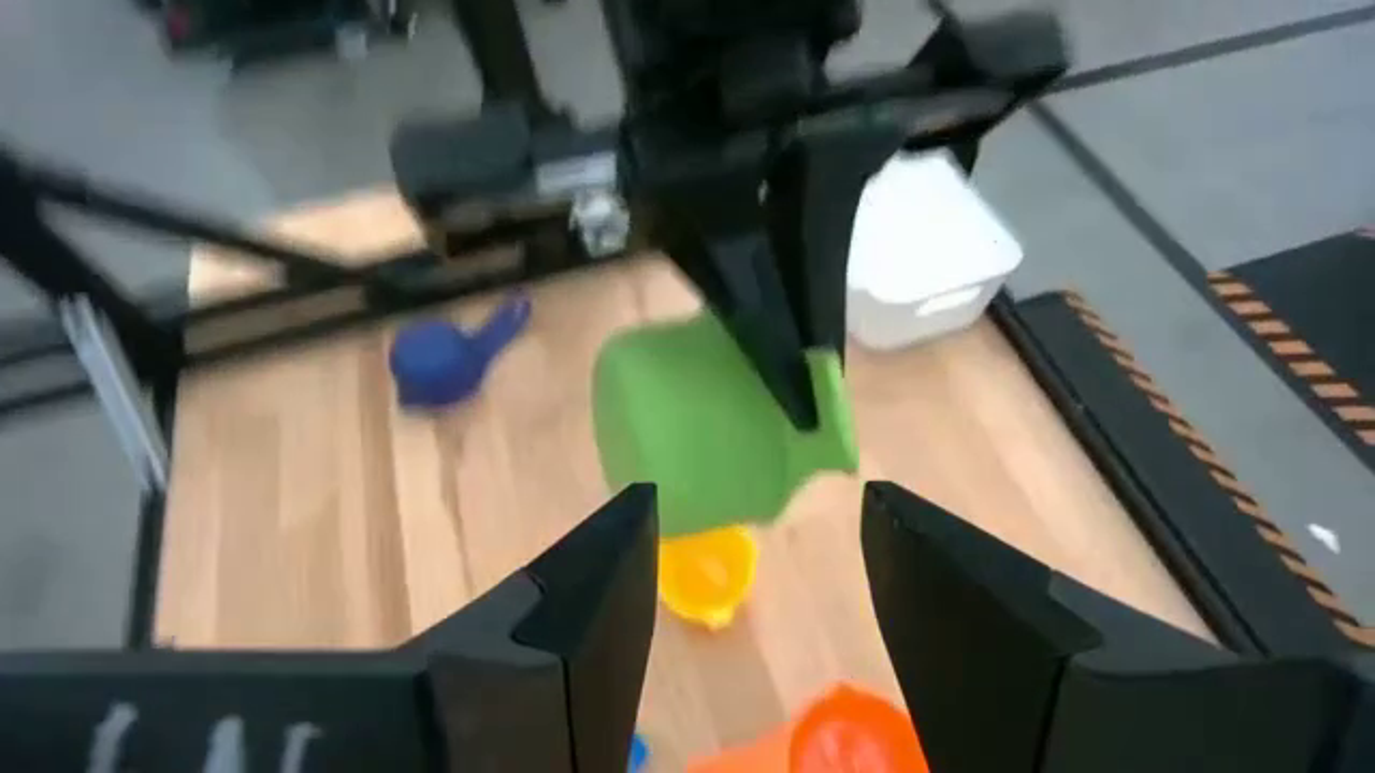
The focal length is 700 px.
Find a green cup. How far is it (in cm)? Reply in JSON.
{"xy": [699, 436], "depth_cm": 21.1}
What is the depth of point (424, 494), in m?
0.56
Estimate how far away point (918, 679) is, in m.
0.09
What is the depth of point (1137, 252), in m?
1.77
